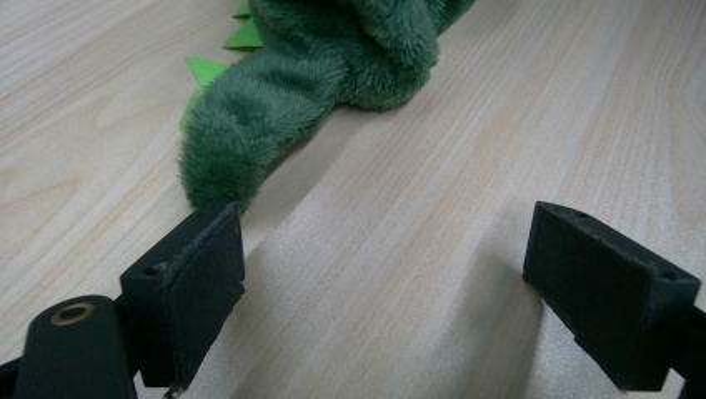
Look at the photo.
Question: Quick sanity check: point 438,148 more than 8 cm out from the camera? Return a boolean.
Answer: true

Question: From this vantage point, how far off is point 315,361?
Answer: about 9.3 cm

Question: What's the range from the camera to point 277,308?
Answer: about 9.9 cm

